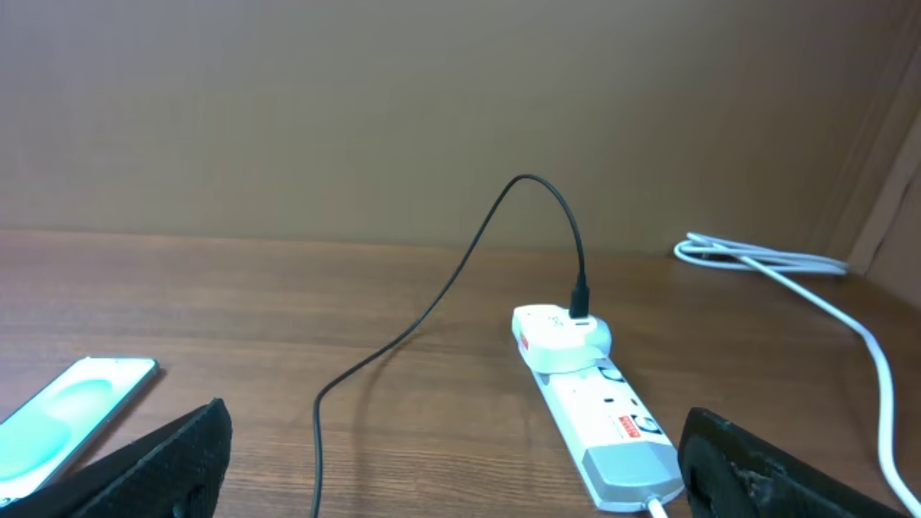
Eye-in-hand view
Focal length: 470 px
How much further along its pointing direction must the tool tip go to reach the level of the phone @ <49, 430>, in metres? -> Looks like 0.164 m.
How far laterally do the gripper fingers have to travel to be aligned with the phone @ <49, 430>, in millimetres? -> It's 278 mm to the left.
